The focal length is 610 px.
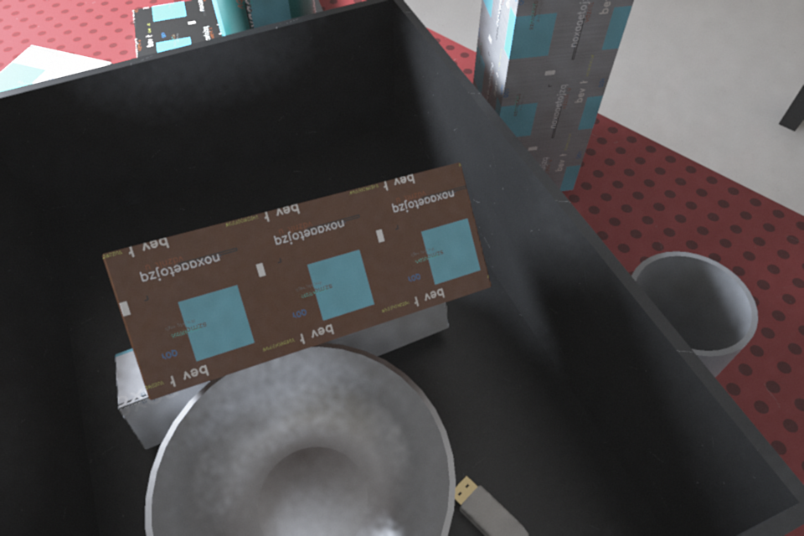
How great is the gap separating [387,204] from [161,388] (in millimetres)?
125

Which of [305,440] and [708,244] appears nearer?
[305,440]

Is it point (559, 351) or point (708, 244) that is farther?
point (708, 244)

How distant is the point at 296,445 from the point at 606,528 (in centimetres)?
18.2

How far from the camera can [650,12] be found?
2.267 metres

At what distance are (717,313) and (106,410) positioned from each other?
1.228 feet

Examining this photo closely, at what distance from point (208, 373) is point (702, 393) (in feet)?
0.698

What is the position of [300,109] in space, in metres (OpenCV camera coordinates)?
(-0.080, -0.125, 0.480)

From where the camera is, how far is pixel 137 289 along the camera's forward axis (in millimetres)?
246

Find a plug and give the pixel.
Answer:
(486,511)

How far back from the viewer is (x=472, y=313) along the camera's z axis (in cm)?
42.0

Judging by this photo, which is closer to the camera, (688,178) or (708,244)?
(708,244)

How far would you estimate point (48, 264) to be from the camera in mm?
423

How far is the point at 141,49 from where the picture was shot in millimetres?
577

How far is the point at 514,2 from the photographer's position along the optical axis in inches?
14.05

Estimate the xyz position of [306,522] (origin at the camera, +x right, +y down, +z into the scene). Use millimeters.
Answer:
(-53, 139, 333)

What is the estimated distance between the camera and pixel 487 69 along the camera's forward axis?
1.422ft

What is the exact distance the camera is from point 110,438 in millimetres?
369
